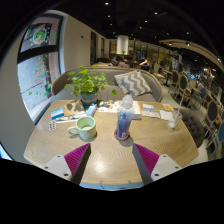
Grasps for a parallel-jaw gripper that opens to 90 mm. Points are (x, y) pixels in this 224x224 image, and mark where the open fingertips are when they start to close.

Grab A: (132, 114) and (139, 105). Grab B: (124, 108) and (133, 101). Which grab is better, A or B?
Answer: B

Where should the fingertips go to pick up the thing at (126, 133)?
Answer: [[118, 100], [134, 108]]

